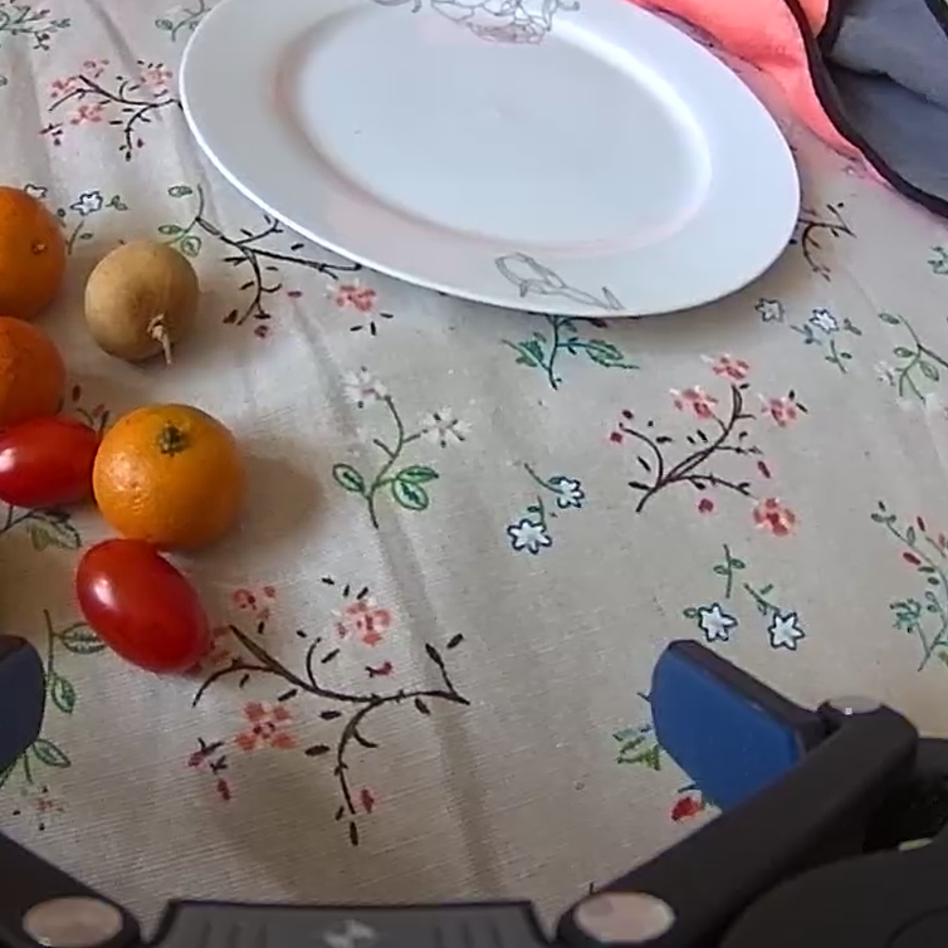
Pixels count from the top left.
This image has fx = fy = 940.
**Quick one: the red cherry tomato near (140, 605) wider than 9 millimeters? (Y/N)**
Y

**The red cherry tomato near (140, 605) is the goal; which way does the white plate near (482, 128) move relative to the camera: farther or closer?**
closer

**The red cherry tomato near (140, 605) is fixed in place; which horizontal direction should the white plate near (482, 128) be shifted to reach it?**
left

